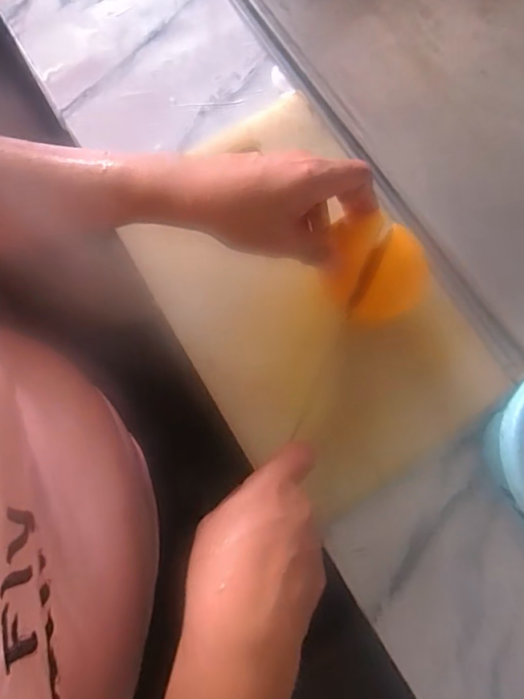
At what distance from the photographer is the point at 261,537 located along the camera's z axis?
291mm

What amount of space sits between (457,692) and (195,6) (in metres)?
0.586

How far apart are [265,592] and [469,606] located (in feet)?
0.612

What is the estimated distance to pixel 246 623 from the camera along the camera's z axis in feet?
0.870

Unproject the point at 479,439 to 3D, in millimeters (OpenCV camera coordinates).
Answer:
(161, 63, 395)

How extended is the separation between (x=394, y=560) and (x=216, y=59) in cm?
43.4

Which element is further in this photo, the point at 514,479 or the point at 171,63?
the point at 171,63

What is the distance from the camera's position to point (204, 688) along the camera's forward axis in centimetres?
25.3

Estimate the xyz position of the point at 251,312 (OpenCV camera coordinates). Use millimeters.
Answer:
(-9, -32, 395)

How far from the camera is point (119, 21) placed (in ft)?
1.393

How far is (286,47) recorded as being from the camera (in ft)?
1.359

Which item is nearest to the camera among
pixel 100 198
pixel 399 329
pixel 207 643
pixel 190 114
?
pixel 207 643

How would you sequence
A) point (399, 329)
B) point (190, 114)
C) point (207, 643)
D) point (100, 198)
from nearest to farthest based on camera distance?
point (207, 643) → point (100, 198) → point (399, 329) → point (190, 114)

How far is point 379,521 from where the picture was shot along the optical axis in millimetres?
390

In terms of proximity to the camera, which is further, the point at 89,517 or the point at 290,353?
the point at 290,353

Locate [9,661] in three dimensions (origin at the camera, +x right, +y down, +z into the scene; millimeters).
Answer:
(-93, 111, 198)

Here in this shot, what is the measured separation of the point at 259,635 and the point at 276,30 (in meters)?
0.449

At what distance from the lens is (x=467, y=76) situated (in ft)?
1.413

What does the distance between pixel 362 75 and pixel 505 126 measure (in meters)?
0.135

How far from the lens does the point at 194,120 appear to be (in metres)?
0.417

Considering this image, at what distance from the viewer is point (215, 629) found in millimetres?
263

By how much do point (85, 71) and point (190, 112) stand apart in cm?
10.4

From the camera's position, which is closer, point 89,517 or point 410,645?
point 89,517
